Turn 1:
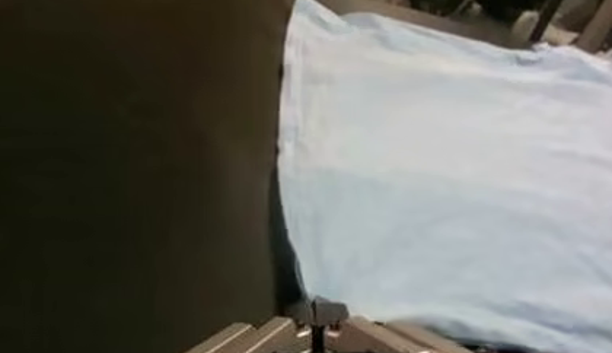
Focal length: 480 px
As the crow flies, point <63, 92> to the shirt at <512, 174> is 325 millimeters.
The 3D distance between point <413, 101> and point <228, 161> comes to 194 millimeters.
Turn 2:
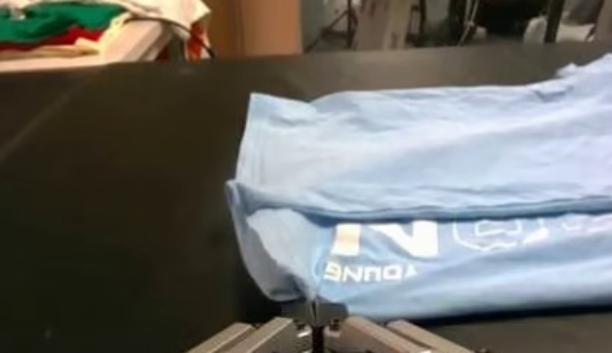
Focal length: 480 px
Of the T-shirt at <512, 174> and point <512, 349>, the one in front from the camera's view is point <512, 349>.
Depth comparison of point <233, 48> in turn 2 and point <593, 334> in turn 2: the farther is point <233, 48> in turn 2.
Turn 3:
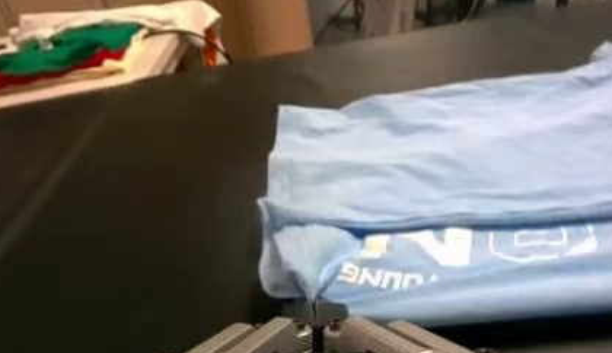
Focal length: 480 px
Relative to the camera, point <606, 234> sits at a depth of 264 millimeters.
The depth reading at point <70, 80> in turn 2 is 558 millimeters.
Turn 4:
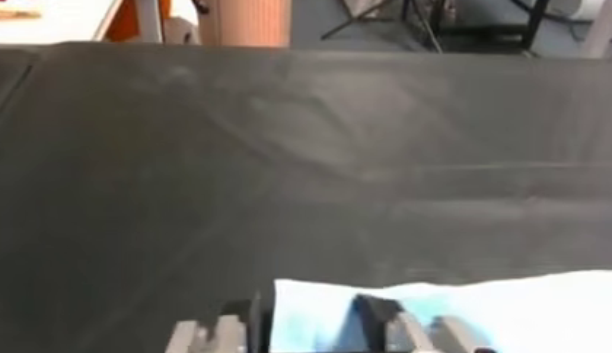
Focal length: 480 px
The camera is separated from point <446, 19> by 2545 millimeters.
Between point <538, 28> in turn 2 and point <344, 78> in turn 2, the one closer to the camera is point <344, 78> in turn 2.
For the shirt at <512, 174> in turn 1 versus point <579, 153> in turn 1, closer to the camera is the shirt at <512, 174> in turn 1.
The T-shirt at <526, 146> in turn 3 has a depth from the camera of 338 millimeters.
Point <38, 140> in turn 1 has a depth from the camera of 275 millimeters.
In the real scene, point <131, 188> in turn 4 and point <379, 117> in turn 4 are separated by 182 millimeters, point to point.
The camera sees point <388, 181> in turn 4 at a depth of 304 millimeters.
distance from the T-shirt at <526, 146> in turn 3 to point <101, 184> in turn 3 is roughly 343 millimeters
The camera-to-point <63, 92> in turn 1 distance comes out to 317 millimeters.
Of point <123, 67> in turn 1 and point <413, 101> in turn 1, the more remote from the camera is point <413, 101> in turn 1.
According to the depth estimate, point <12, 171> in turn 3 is 467 millimeters from the camera.
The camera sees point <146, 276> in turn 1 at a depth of 223 millimeters.
